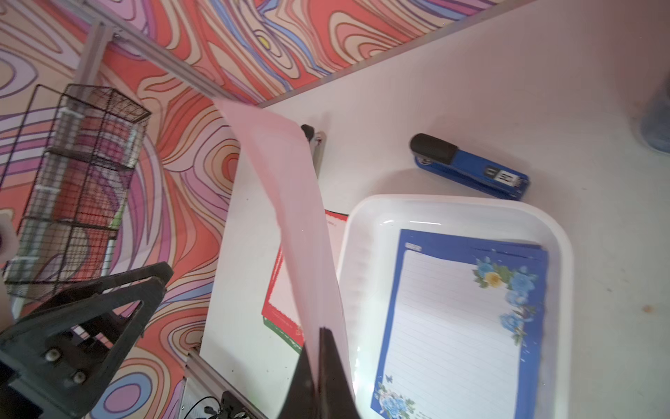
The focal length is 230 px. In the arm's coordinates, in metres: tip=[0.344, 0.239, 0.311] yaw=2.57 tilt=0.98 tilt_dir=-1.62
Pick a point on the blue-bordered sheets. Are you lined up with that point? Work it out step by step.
Blue-bordered sheets: at (461, 318)
Spot straight below the gripper: (454, 312)
Gap right in the picture ≈ 0.007 m
Gap up in the picture ≈ -0.007 m
Picture right, in the arm's axes = (cos(yaw), sin(yaw)) = (cos(2.57), sin(2.57)) = (-0.841, 0.541)
Picture up, in the arm's axes = (-sin(yaw), cos(yaw)) = (-0.541, -0.841)
Move = gap right · picture right + gap up · picture up = 0.007 · (-0.841, 0.541) + (-0.007) · (-0.541, -0.841) = (-0.002, 0.010) m
New position = tip + move = (0.344, 0.239) + (-0.002, 0.010) = (0.342, 0.249) m
Length of the move = √((-0.002)² + 0.010²) = 0.010 m
Lined up (within 0.02 m)? 0.010 < 0.02, so yes
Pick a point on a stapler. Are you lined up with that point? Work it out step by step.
Stapler: at (468, 167)
Spot straight below the gripper: (454, 312)
Gap right in the picture ≈ 0.052 m
Gap up in the picture ≈ 0.173 m
Picture right, in the arm's axes = (cos(yaw), sin(yaw)) = (cos(2.57), sin(2.57)) = (-0.841, 0.541)
Picture up, in the arm's axes = (-sin(yaw), cos(yaw)) = (-0.541, -0.841)
Move = gap right · picture right + gap up · picture up = 0.052 · (-0.841, 0.541) + 0.173 · (-0.541, -0.841) = (-0.137, -0.117) m
New position = tip + move = (0.344, 0.239) + (-0.137, -0.117) = (0.207, 0.122) m
Length of the move = √((-0.137)² + (-0.117)²) = 0.180 m
Lined up (within 0.02 m)? 0.180 ≥ 0.02, so no
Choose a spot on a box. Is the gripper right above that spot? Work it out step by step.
Box: at (558, 254)
Spot straight below the gripper: (454, 312)
Gap right in the picture ≈ 0.112 m
Gap up in the picture ≈ 0.057 m
Picture right, in the arm's axes = (cos(yaw), sin(yaw)) = (cos(2.57), sin(2.57)) = (-0.841, 0.541)
Picture up, in the arm's axes = (-sin(yaw), cos(yaw)) = (-0.541, -0.841)
Move = gap right · picture right + gap up · picture up = 0.112 · (-0.841, 0.541) + 0.057 · (-0.541, -0.841) = (-0.125, 0.013) m
New position = tip + move = (0.344, 0.239) + (-0.125, 0.013) = (0.219, 0.252) m
Length of the move = √((-0.125)² + 0.013²) = 0.126 m
Lined up (within 0.02 m)? 0.126 ≥ 0.02, so no
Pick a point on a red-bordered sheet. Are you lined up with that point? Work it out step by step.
Red-bordered sheet: at (285, 297)
Spot straight below the gripper: (454, 312)
Gap right in the picture ≈ -0.331 m
Gap up in the picture ≈ 0.017 m
Picture right, in the arm's axes = (cos(yaw), sin(yaw)) = (cos(2.57), sin(2.57)) = (-0.841, 0.541)
Picture up, in the arm's axes = (-sin(yaw), cos(yaw)) = (-0.541, -0.841)
Move = gap right · picture right + gap up · picture up = -0.331 · (-0.841, 0.541) + 0.017 · (-0.541, -0.841) = (0.269, -0.193) m
New position = tip + move = (0.344, 0.239) + (0.269, -0.193) = (0.613, 0.046) m
Length of the move = √(0.269² + (-0.193)²) = 0.331 m
Lined up (within 0.02 m)? 0.331 ≥ 0.02, so no
